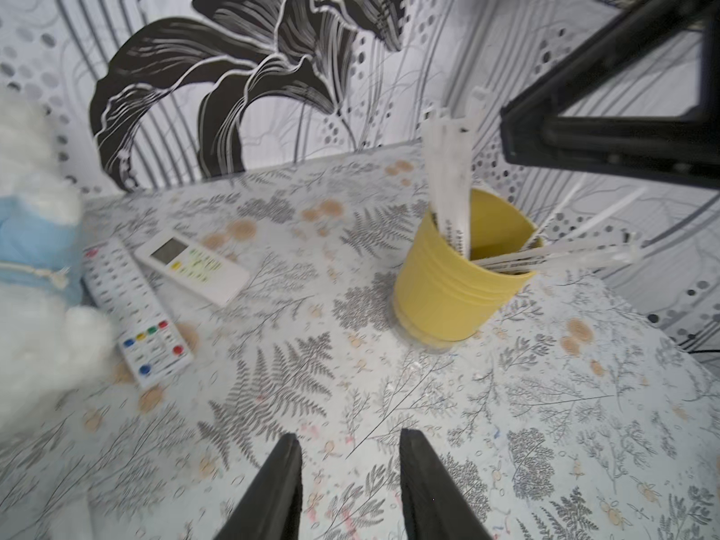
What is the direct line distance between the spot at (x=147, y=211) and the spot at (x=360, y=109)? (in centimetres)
~41.3 cm

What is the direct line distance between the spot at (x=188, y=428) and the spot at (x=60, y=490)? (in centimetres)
~9.3 cm

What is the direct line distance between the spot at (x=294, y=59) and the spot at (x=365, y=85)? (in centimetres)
~15.4 cm

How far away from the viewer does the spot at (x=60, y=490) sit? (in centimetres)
~22.7 cm

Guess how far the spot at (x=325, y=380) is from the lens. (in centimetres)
~32.7 cm

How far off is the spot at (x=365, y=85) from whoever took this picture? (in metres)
~0.571 m

